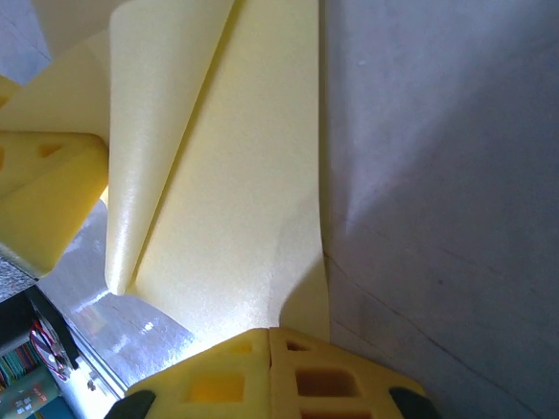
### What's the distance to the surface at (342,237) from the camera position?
The picture puts the surface at (342,237) at a depth of 65 mm.

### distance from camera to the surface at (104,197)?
In camera coordinates, the surface at (104,197) has a depth of 122 mm.

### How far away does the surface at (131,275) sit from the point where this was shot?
The distance between the camera and the surface at (131,275) comes out to 132 mm.

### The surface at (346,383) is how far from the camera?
Measured from the camera, the surface at (346,383) is 70 mm away.

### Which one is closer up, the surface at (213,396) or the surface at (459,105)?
Out of the surface at (213,396) and the surface at (459,105), closest to the camera is the surface at (459,105).

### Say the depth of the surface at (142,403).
The camera is separated from the surface at (142,403) by 60 mm.

